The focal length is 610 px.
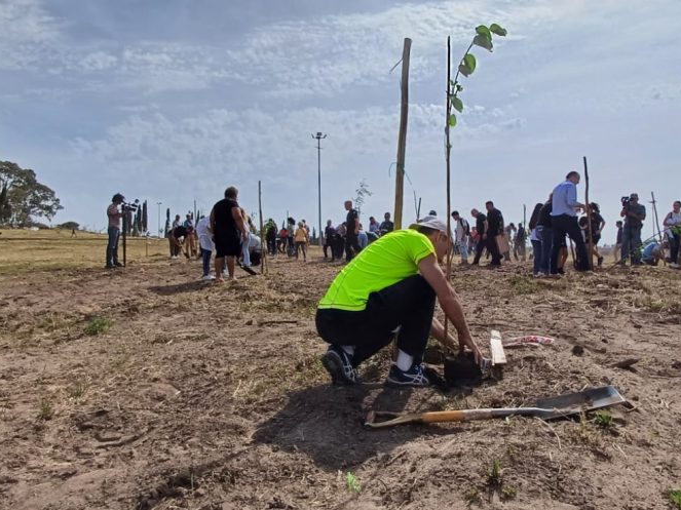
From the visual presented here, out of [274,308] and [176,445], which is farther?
[274,308]

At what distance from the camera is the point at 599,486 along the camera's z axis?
2.39m

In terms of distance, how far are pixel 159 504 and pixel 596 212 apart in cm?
1133

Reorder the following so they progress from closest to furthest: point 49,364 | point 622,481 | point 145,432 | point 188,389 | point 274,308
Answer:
1. point 622,481
2. point 145,432
3. point 188,389
4. point 49,364
5. point 274,308

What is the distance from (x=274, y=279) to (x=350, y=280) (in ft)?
22.4

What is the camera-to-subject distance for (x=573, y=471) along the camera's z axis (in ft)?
8.15

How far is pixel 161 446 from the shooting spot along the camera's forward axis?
3.38 meters

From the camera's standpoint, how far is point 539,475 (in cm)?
246

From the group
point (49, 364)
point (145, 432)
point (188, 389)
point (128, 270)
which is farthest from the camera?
point (128, 270)

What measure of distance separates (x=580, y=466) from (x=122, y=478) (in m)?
2.10

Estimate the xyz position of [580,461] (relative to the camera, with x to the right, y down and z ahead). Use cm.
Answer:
(103, 89, 257)

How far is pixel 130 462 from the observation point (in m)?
3.24

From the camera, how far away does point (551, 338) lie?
4.91 meters

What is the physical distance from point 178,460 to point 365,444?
0.93 m

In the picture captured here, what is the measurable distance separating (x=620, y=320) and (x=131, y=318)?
5371mm

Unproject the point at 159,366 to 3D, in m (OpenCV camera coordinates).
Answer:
(-1.42, 0.89, 4.99)

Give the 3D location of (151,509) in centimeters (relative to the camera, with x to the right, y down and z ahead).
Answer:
(-80, 109, 270)

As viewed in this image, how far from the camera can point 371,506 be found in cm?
244

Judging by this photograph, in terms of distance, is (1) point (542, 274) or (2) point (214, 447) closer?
(2) point (214, 447)

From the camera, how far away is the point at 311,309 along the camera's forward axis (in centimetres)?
728

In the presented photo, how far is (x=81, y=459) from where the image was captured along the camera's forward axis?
3379 mm

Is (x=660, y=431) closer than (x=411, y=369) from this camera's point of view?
Yes

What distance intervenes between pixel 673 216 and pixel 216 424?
12505mm
